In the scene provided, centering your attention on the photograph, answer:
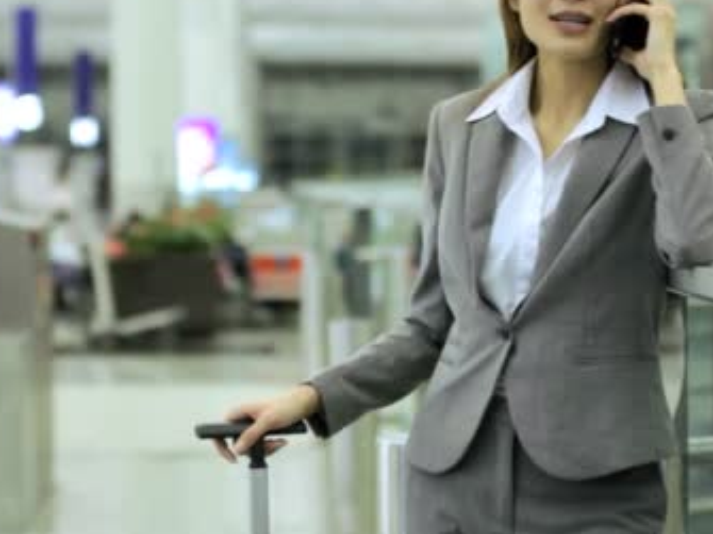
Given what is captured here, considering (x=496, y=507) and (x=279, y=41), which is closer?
(x=496, y=507)

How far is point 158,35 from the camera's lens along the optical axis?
29.4 m

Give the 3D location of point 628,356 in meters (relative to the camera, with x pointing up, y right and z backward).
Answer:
(-0.11, 0.33, -2.28)

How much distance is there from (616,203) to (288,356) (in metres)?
13.8

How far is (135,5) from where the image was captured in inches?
1144

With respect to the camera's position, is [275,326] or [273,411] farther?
[275,326]

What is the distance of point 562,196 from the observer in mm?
2281

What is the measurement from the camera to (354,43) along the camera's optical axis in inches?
2746

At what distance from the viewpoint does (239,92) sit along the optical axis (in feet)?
183

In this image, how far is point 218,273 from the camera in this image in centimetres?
1726

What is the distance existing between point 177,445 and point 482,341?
8.19 meters

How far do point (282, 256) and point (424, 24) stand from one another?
43.5m

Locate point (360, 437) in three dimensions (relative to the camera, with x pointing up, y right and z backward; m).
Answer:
(-0.59, 0.01, -6.51)

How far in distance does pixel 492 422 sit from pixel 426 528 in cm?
18

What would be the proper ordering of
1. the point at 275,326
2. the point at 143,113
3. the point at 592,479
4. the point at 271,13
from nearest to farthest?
the point at 592,479 → the point at 275,326 → the point at 143,113 → the point at 271,13

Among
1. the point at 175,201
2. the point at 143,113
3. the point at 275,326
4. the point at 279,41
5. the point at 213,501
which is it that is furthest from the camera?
the point at 279,41

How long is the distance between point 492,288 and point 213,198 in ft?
64.5

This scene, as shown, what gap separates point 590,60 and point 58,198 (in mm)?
24554

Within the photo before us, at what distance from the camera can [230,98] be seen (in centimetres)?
4819

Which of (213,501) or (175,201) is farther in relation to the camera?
(175,201)

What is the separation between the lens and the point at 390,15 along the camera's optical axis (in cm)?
6013

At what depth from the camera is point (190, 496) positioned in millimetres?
8620

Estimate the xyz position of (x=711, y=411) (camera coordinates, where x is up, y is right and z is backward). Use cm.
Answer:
(-23, 57, -302)
